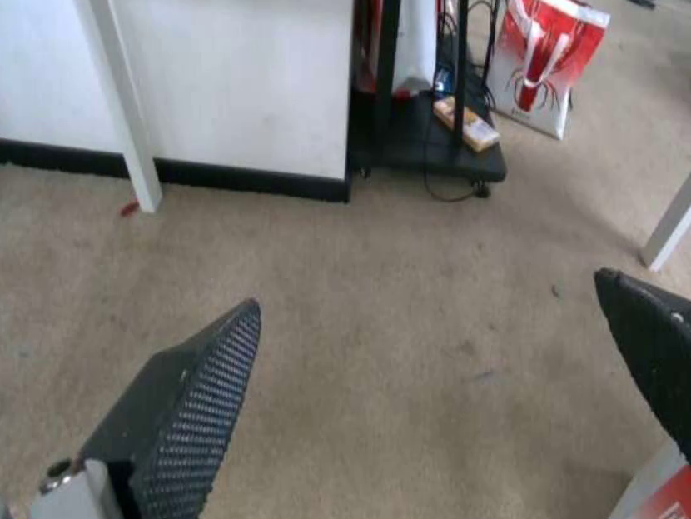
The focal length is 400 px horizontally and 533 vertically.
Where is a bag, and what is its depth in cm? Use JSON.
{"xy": [550, 34], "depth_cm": 117.2}
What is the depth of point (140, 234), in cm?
82.7
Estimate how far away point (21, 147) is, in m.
0.860
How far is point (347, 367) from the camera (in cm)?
72.5
